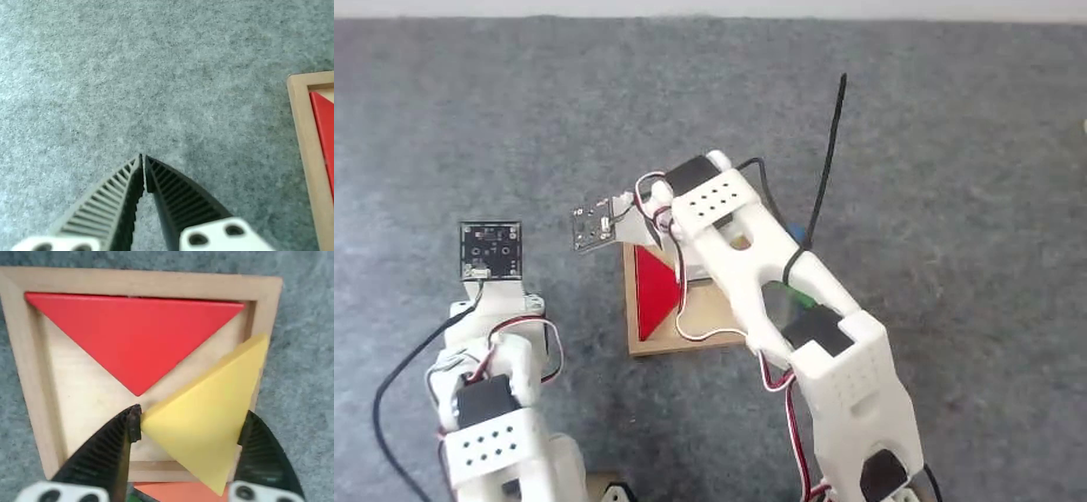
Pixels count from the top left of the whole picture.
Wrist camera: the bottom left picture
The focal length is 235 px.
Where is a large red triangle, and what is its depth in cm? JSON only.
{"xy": [135, 334], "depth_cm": 10.9}
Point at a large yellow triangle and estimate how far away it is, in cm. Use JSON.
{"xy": [203, 423], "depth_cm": 10.9}
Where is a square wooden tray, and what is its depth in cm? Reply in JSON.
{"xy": [26, 381], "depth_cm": 11.8}
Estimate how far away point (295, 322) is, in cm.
12.2
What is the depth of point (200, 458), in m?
0.117
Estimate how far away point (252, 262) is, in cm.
10.9
